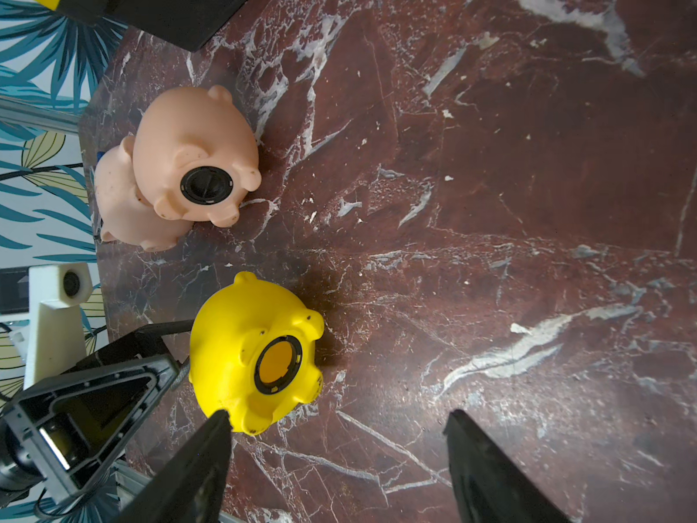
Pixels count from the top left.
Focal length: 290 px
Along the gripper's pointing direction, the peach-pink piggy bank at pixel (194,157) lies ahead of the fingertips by 0.175 metres.
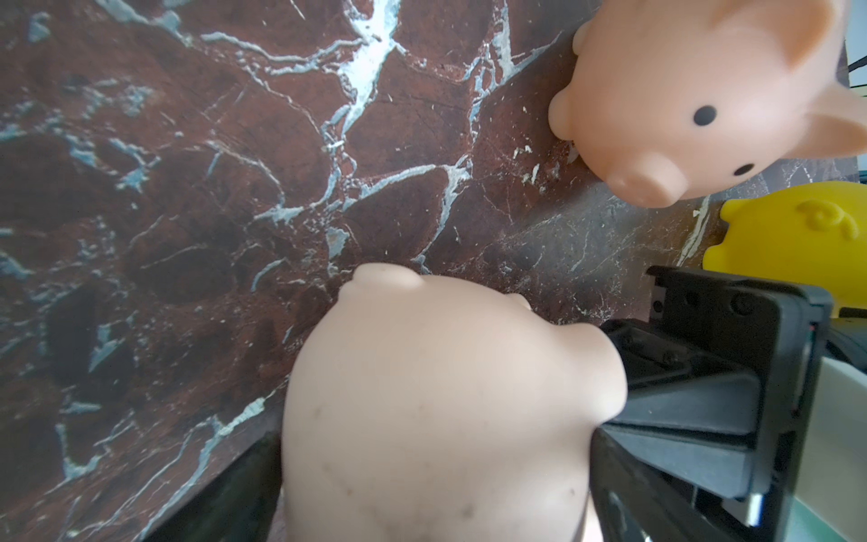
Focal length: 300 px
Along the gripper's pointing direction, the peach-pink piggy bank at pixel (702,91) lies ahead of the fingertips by 0.073 metres.
